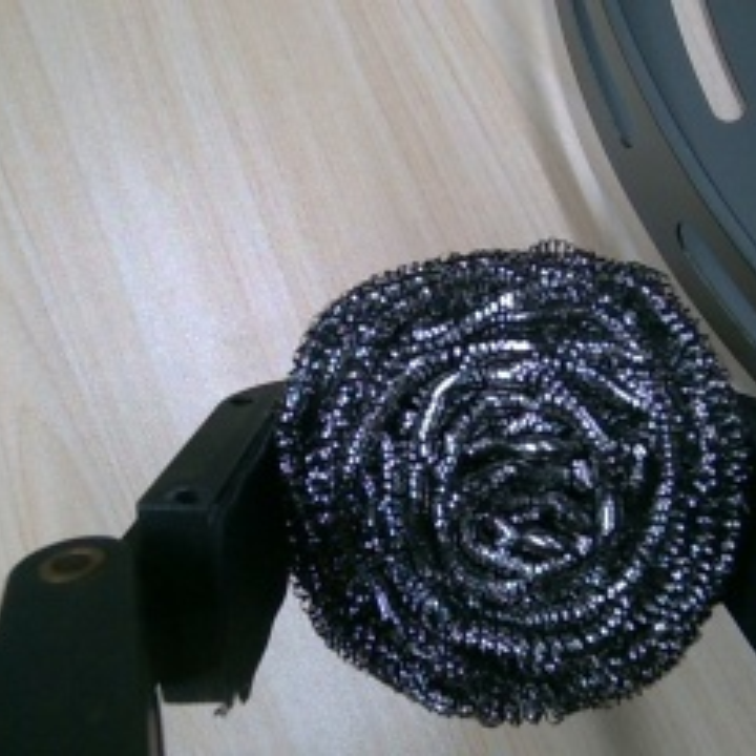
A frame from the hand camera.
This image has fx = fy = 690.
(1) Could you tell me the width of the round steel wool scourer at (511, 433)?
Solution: Somewhere near 4.5cm.
